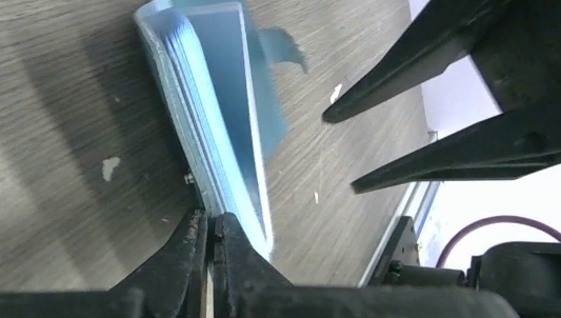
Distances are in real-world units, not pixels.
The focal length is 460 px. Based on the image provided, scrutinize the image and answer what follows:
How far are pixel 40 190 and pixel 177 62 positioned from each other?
0.063 meters

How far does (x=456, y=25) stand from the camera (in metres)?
0.181

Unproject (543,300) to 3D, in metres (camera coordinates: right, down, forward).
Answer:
(0.184, 0.100, 0.347)

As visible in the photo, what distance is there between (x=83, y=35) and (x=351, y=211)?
274 millimetres

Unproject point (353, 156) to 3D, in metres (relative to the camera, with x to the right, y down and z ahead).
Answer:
(0.059, -0.002, 0.394)

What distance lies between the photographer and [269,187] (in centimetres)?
27.2

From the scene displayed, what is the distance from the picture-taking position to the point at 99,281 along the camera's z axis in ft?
0.526

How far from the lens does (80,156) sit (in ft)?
0.512

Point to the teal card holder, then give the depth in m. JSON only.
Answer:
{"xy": [222, 100], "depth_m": 0.163}

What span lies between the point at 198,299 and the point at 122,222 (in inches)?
3.98

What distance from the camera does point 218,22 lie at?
159 millimetres

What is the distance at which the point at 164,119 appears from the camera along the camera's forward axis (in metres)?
0.196

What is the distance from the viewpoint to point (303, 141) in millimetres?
314

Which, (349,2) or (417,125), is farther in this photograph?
(417,125)

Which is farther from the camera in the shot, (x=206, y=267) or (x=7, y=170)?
(x=7, y=170)

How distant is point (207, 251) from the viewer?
0.352 ft

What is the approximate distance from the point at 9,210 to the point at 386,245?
15.12 inches

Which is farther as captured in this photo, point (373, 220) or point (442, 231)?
point (442, 231)
